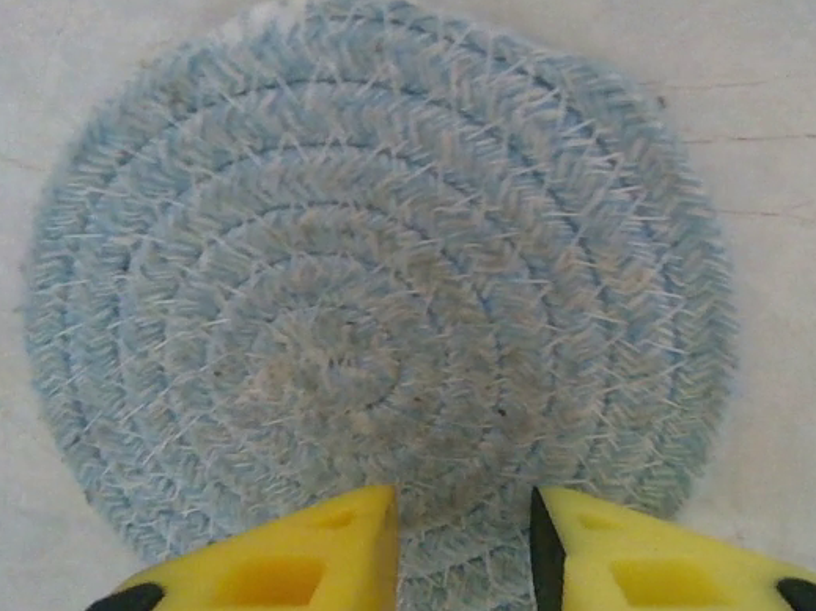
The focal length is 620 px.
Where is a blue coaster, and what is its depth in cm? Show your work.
Location: (378, 300)
Opposite edges: (43, 202), (709, 437)
Size in the image = sqrt((709 - 43)**2 + (437 - 202)**2) = 706 px
True size ~ 10.7 cm
Distance = focal length * true size / size in the image = 620 * 10.7 / 706 = 9.4 cm
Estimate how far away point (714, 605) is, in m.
0.059
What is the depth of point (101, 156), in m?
0.090
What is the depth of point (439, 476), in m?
0.093
